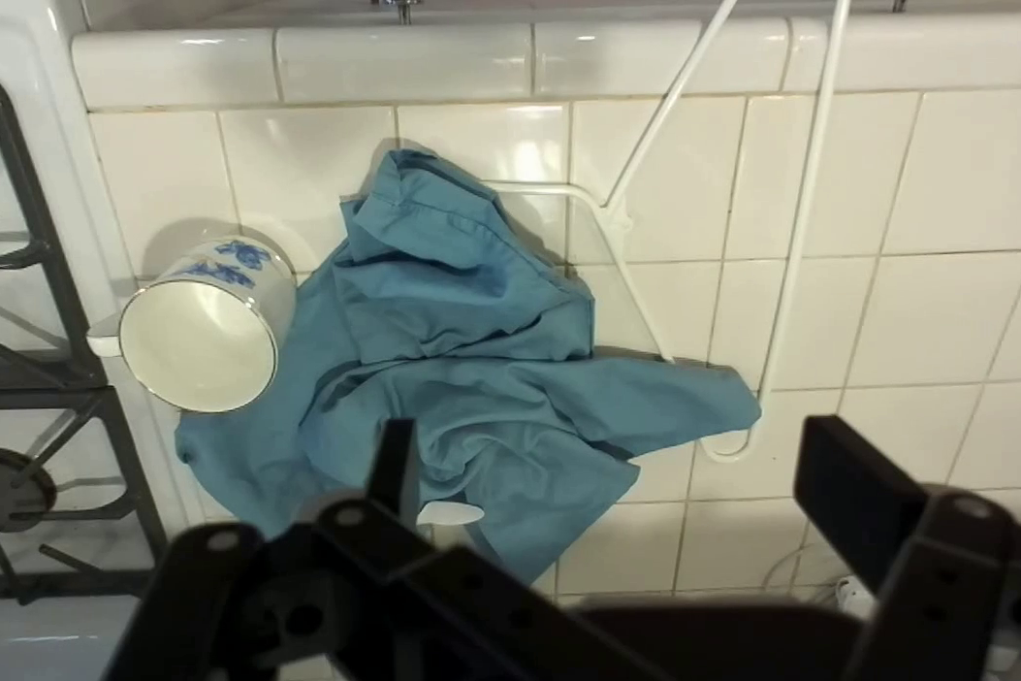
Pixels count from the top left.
Width-wise, the mug comes in at 11.3 centimeters.
The scene depth at the blue cloth is 50.8 centimeters.
The mug lies at roughly 41.3 centimeters from the camera.
The straight-line distance between the mug at (196, 333) and the blue cloth at (441, 333) is 16.7 centimeters.
